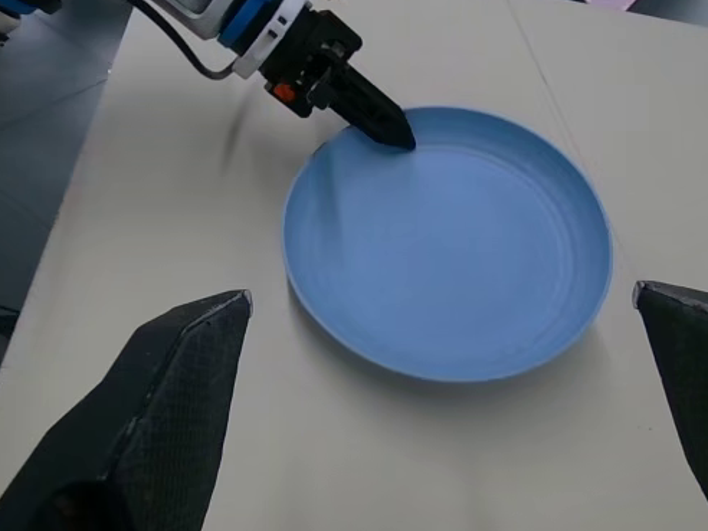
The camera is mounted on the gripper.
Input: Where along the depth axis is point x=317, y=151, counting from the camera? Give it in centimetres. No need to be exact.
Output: 38
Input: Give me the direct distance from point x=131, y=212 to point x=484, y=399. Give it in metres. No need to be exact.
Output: 0.24
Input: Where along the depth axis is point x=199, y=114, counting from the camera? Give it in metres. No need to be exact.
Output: 0.42
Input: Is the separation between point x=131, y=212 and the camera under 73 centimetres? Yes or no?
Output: yes
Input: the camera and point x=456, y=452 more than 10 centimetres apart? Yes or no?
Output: yes
